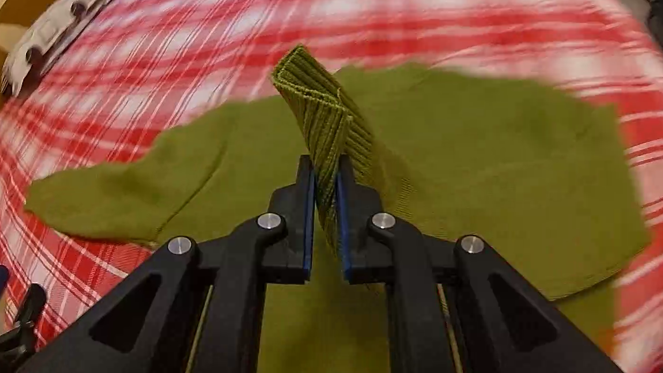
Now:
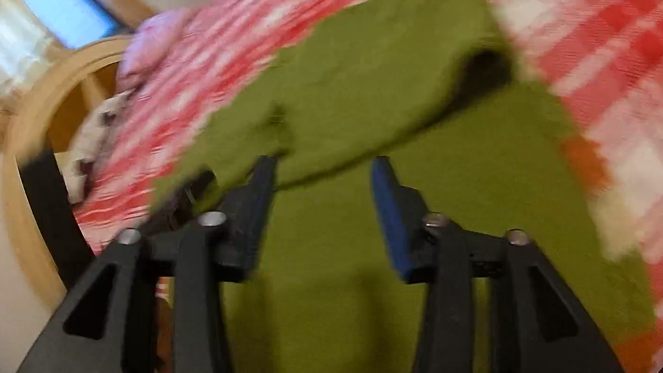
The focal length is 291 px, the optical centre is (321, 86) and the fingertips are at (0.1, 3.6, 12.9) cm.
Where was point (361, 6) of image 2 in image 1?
[487, 81]
